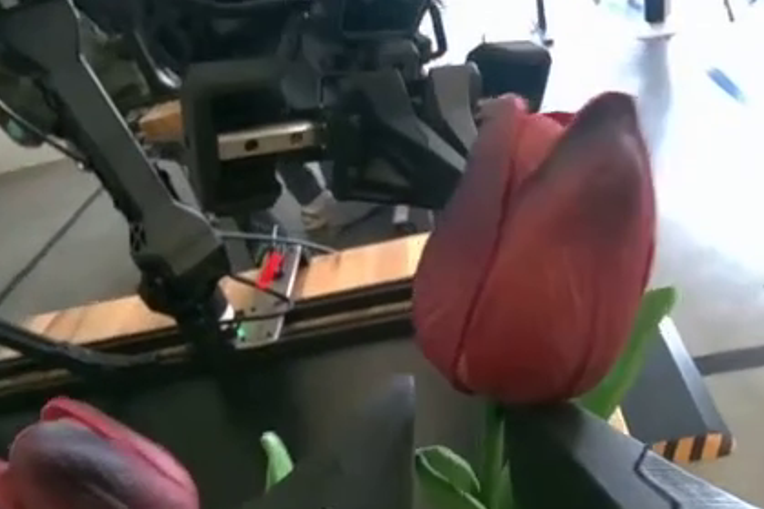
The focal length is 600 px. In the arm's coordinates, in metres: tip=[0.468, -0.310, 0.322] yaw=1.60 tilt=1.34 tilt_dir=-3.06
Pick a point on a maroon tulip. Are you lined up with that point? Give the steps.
Maroon tulip: at (538, 256)
Going straight down, the gripper lands at: (473, 407)
Offset right in the picture: about 0.015 m
Offset up in the picture: about -0.002 m
Picture right, in the arm's axes = (cos(yaw), sin(yaw)) = (cos(1.60), sin(1.60)) = (-0.029, 1.000)
Picture up, in the arm's axes = (-sin(yaw), cos(yaw)) = (-1.000, -0.029)
Move = offset right * picture right + offset up * picture up = 0.015 * (-0.029, 1.000) + (-0.002) * (-1.000, -0.029) = (0.002, 0.015) m
Goal = tip + move = (0.468, -0.310) + (0.002, 0.015) = (0.470, -0.295) m
Length of the move = sqrt(0.002^2 + 0.015^2) = 0.015 m
Lined up (within 0.02 m)? 0.015 < 0.02, so yes
